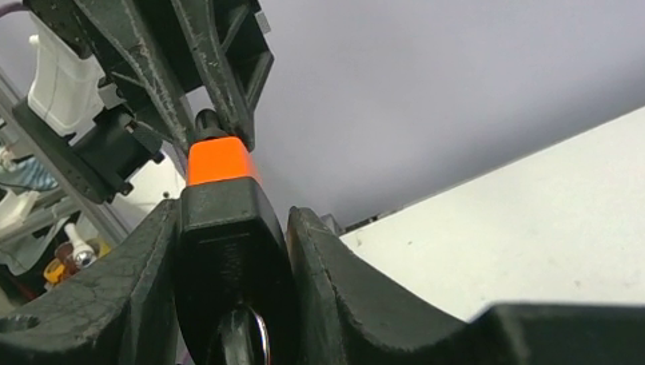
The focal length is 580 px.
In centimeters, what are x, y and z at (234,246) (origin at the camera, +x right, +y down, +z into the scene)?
(-1.7, 1.2, 11.3)

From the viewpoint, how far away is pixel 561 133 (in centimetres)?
86.5

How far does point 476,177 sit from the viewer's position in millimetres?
888

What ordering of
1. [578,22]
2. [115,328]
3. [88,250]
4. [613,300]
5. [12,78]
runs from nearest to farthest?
[115,328]
[613,300]
[12,78]
[578,22]
[88,250]

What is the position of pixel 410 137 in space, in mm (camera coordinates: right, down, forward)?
(122, -65, 842)

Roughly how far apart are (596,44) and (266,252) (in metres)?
0.80

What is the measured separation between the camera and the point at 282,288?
4.65 inches

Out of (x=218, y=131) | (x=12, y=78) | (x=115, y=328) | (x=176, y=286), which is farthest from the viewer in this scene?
(x=12, y=78)

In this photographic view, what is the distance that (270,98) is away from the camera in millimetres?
786

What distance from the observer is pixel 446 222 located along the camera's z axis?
2.634ft

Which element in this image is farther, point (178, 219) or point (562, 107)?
point (562, 107)

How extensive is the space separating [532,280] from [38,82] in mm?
550

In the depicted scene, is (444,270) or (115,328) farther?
(444,270)

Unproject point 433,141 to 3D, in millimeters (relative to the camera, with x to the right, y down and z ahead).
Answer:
(154, -60, 849)

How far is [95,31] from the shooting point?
8.73 inches

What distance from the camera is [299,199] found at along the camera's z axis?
88.2 centimetres

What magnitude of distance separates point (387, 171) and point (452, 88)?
0.15m

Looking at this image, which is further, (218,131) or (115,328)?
(218,131)

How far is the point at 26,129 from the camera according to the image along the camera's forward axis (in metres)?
0.52

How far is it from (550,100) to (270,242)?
80.0 centimetres

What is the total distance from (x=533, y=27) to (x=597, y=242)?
0.28 m

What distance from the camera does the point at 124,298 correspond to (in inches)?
3.27

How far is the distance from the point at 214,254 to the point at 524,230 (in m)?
0.68
